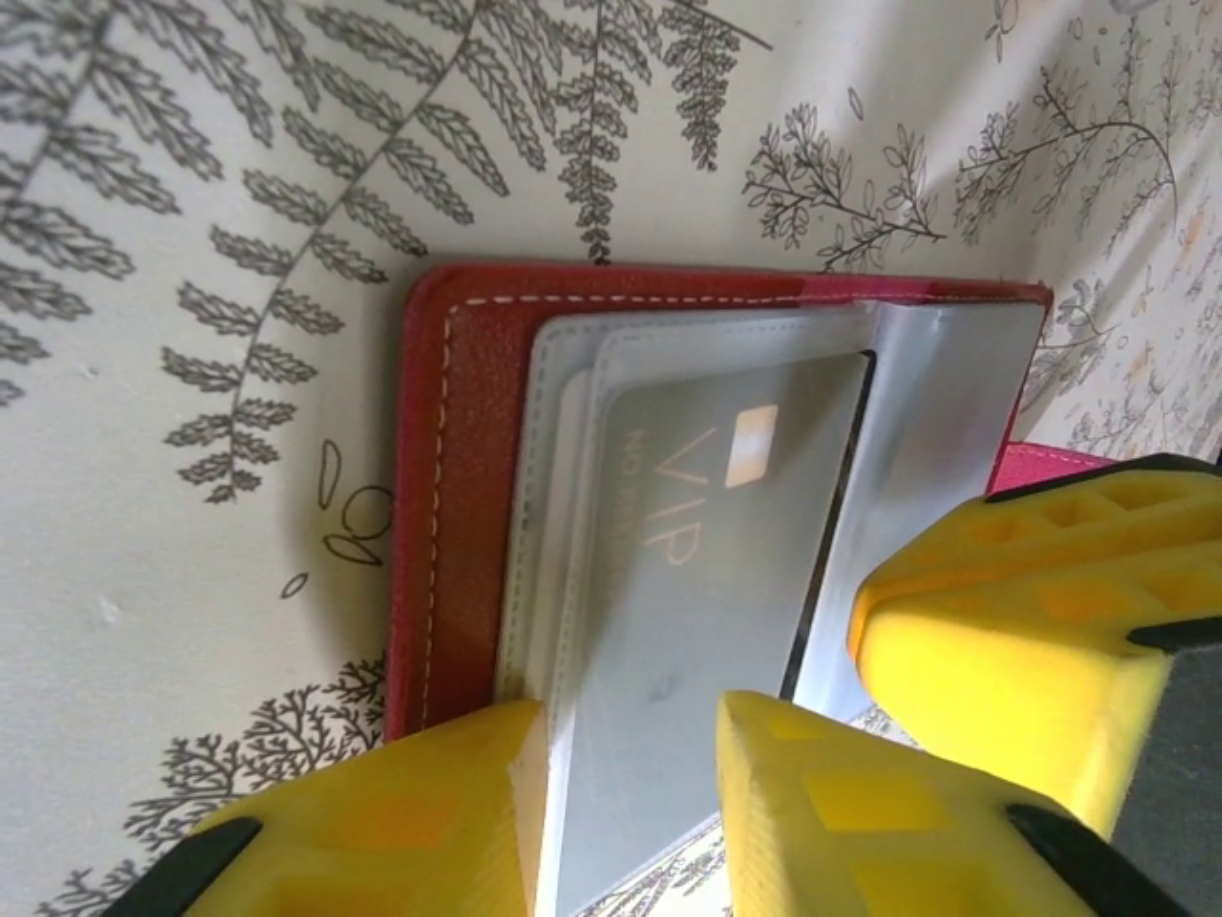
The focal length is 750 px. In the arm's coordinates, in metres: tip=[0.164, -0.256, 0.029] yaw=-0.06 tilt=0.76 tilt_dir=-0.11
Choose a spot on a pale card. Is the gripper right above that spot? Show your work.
Pale card: pixel (707, 554)
Going straight down, the gripper lands at: (583, 692)
Offset right in the picture ≈ 0.024 m
Offset up in the picture ≈ 0.010 m
Picture right, in the arm's axes = (cos(yaw), sin(yaw)) = (cos(-0.06), sin(-0.06)) = (0.998, -0.060)
Picture up, in the arm's axes = (-sin(yaw), cos(yaw)) = (0.060, 0.998)
Move = offset right * picture right + offset up * picture up = 0.024 * (0.998, -0.060) + 0.010 * (0.060, 0.998) = (0.025, 0.009) m
Target = tip + move = (0.164, -0.256) + (0.025, 0.009) = (0.189, -0.247) m
Distance to move = sqrt(0.025^2 + 0.009^2) = 0.027 m
Lined up (within 0.02 m)? 0.027 >= 0.02, so no
